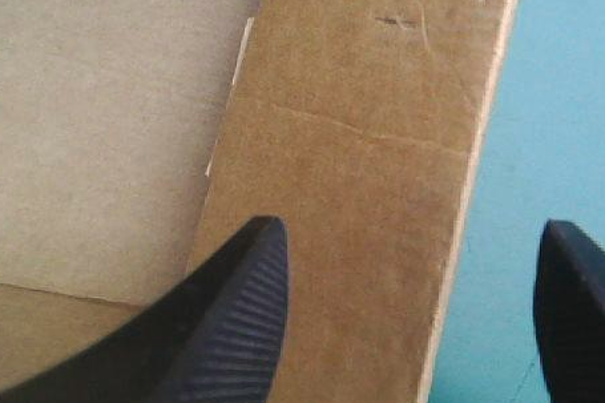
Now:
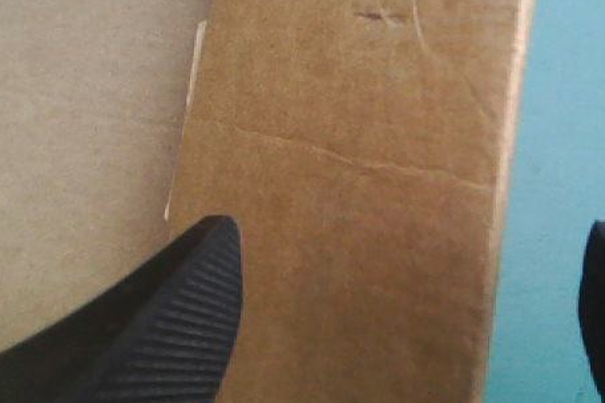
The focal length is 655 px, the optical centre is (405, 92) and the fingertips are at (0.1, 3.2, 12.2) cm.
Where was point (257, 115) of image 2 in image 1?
[290, 94]
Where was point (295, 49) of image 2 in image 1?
[326, 44]
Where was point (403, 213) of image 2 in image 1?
[399, 172]
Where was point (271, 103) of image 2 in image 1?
[303, 85]
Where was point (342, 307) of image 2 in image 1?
[346, 242]
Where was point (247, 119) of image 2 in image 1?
[282, 97]
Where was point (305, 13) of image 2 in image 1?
[336, 16]
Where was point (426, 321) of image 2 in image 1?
[409, 251]
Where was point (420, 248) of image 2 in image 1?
[410, 197]
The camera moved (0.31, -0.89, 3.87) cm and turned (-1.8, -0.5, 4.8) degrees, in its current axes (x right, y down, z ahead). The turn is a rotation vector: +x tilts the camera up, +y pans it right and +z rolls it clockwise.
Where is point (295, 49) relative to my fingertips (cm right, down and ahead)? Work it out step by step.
In image 1: (326, 44)
Lens distortion: small
With the camera's turn undone = (326, 44) rotated by (1.8, 0.5, -4.8) degrees = (327, 30)
Disparity in x = 327 - 295 = 32 px
Pixels from centre = 327 - 405 = -78 px
Depth = (focal length * move right - pixels from centre * move ahead) / disparity = (655 * 0.31 - (-78) * 3.87) / 32 = (203.05 - (-301.86)) / 32 = 504.91 / 32 = 15.8 cm
Right of the camera = (x - centre x) * depth / focal length = (295 - 405) * 15.8 / 655 = -2.7 cm
Down from the camera = (y - centre y) * depth / focal length = (49 - 92) * 15.8 / 655 = -1.0 cm
From the fingertips = (right, down, depth) - fingertips = (-2.7, -1.0, 15.8) - (0.1, 3.2, 12.2) = (-2.8, -4.2, 3.6) cm
Between the fingers? no
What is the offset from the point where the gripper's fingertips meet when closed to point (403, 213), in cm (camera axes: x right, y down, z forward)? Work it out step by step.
In image 1: (399, 172)
Lens distortion: small
With the camera's turn undone = (399, 172) rotated by (1.8, 0.5, -4.8) degrees = (411, 151)
Disparity in y = 151 - 213 = -62 px
Pixels from centre = 151 - 92 = 59 px
Depth = (focal length * move down - pixels from centre * move ahead) / disparity = (655 * (-0.89) - 59 * 3.87) / (-62) = (-582.95 - 228.33) / (-62) = -811.28 / (-62) = 13.1 cm
Right of the camera = (x - centre x) * depth / focal length = (403 - 405) * 13.1 / 655 = 0.0 cm
Down from the camera = (y - centre y) * depth / focal length = (213 - 92) * 13.1 / 655 = 2.4 cm
From the fingertips = (right, down, depth) - fingertips = (0.0, 2.4, 13.1) - (0.1, 3.2, 12.2) = (-0.1, -0.8, 0.9) cm
Between the fingers? maybe
